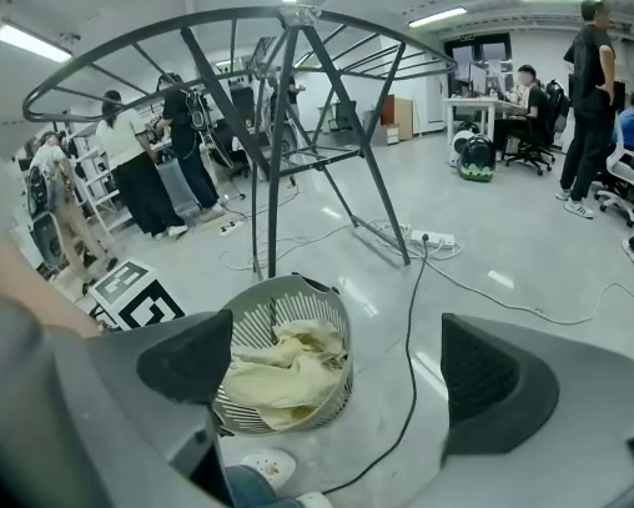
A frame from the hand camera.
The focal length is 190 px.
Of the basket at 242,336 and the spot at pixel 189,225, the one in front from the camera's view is the basket at 242,336.
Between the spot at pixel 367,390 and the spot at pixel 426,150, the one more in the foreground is the spot at pixel 367,390.
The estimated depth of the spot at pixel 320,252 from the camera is 1.05 metres.
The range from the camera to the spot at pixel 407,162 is 2.11 metres.
